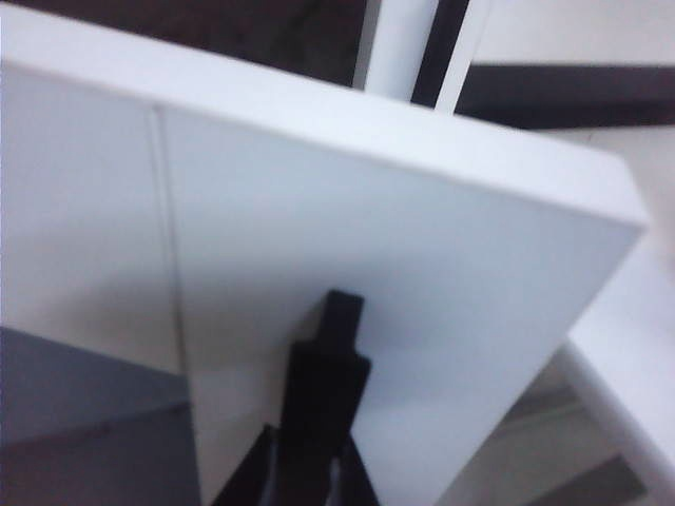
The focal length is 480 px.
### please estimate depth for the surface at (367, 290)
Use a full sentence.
Seen from the camera, the surface at (367, 290) lies at a depth of 8 cm.

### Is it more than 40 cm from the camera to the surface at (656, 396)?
No.

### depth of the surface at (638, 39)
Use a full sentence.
The camera depth at the surface at (638, 39) is 32 cm.

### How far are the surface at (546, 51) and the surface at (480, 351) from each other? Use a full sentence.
distance from the surface at (546, 51) to the surface at (480, 351) is roughly 27 cm

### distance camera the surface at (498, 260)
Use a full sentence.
The surface at (498, 260) sits 8 cm from the camera.

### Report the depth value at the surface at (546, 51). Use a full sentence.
The camera's distance to the surface at (546, 51) comes out to 30 cm.

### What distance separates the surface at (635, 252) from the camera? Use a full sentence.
The depth of the surface at (635, 252) is 24 cm.

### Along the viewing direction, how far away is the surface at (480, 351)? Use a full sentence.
In this image, the depth of the surface at (480, 351) is roughly 9 cm.

